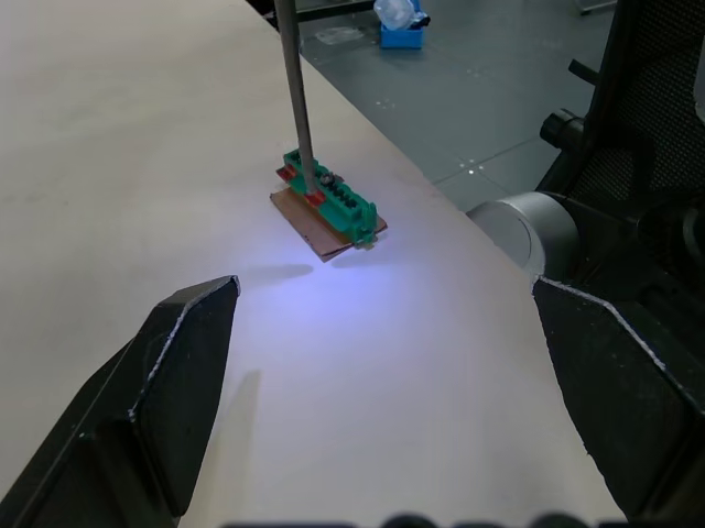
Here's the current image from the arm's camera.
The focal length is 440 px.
So how far away from us is the spot at (253,485) in this picture?
[A] 10.0 cm
[B] 16.9 cm
[A]
So how far away from us is the small green-and-black block at (327,205) in this picture?
[A] 16.2 cm
[B] 7.4 cm
[A]
So how far away from us is the spot at (675,112) in this picture?
[A] 23.9 cm
[B] 85.0 cm
[C] 55.7 cm
[D] 36.5 cm
[D]
So how far away from us is the spot at (84,204) in this picture?
[A] 37.3 cm
[B] 77.3 cm
[C] 18.0 cm
[C]
So how far away from us is the spot at (635,360) in this picture?
[A] 3.6 cm
[B] 6.8 cm
[B]
So how far away from us is the spot at (231,188) in this picture?
[A] 11.2 cm
[B] 29.7 cm
[C] 18.2 cm
[C]
Order the spot at (376,339) and the spot at (137,400) by distance to the camera: which is closest?
[A] the spot at (137,400)
[B] the spot at (376,339)
[A]
